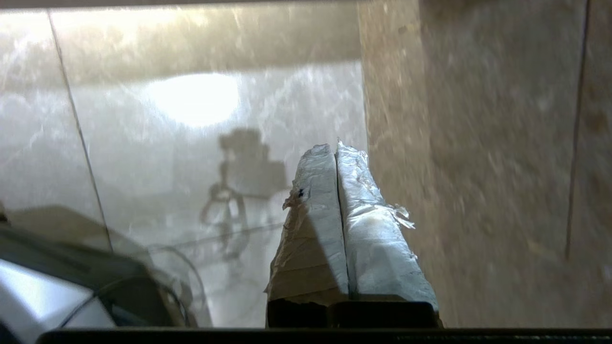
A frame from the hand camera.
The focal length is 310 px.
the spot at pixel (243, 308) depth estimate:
73 cm
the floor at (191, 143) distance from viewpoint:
63 cm
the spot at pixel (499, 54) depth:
37 cm
